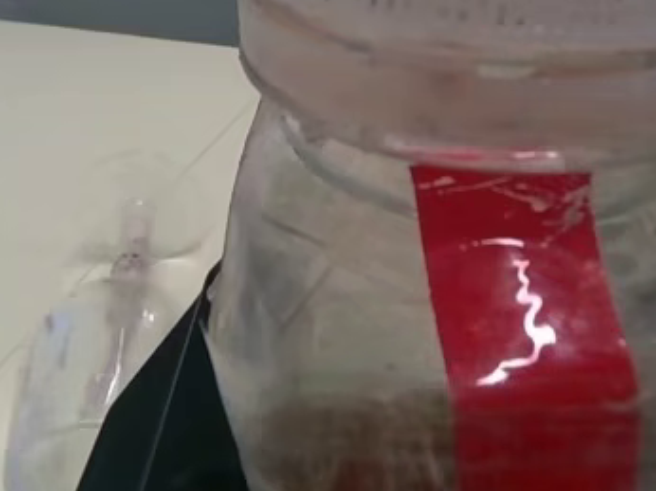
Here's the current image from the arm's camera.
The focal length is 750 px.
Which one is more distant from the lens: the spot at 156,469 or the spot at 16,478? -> The spot at 16,478.
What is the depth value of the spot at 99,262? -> About 410 millimeters.
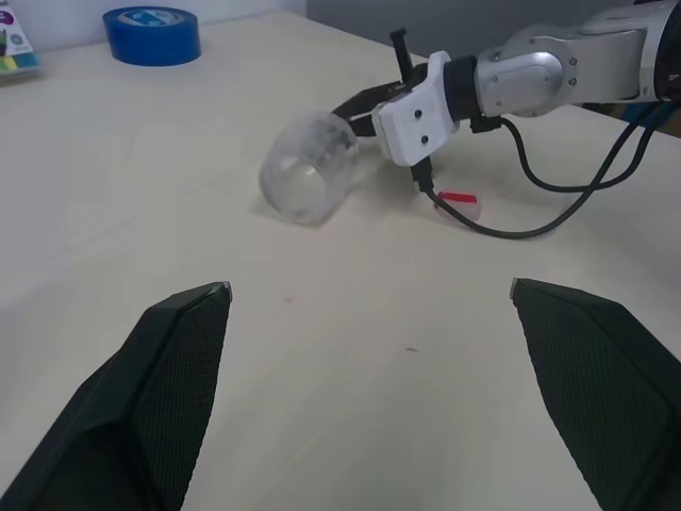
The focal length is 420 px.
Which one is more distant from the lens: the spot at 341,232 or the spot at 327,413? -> The spot at 341,232.
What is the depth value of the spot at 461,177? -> About 403 millimeters.
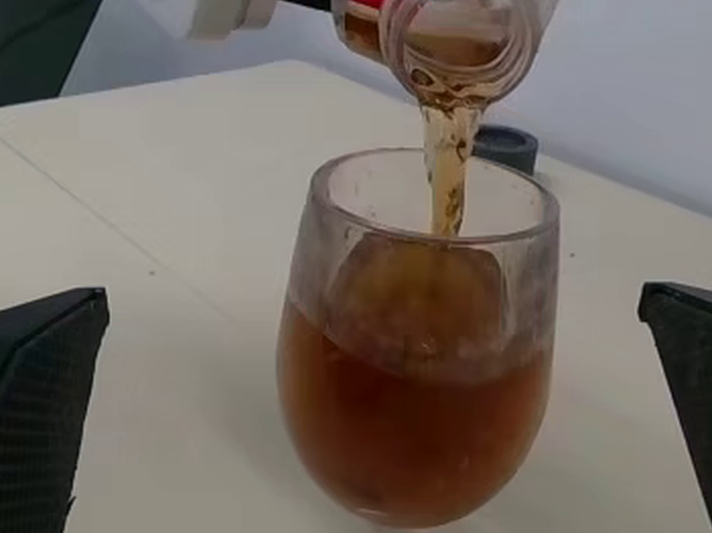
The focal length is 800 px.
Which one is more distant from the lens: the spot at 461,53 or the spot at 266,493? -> The spot at 266,493.
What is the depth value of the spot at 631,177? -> About 667 millimeters.
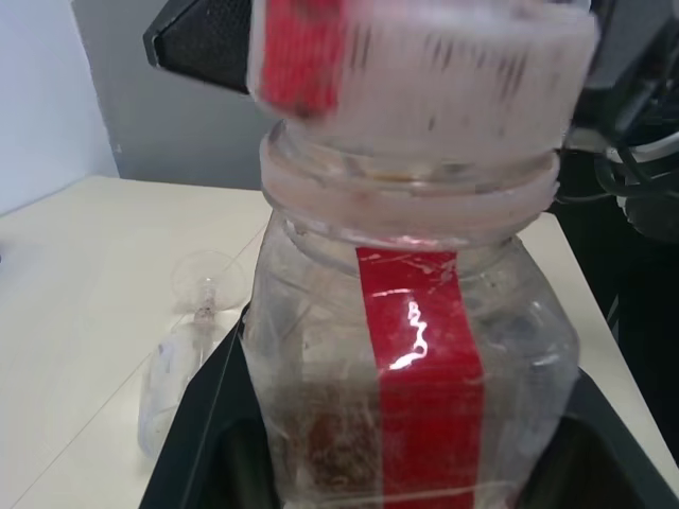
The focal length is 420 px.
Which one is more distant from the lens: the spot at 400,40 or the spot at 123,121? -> The spot at 123,121.
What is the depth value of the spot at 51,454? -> About 278 millimeters.
